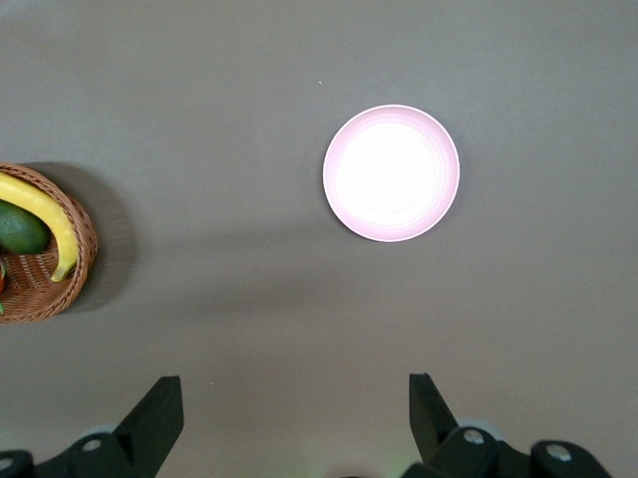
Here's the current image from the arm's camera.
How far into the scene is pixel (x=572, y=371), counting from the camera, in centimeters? 61.6
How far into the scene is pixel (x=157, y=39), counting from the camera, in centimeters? 56.6
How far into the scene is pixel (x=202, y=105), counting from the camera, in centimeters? 57.9
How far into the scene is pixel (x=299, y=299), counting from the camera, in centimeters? 62.3
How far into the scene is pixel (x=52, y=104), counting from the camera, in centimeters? 59.2
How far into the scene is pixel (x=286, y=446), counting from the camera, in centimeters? 67.3
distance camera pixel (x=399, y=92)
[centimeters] 55.7
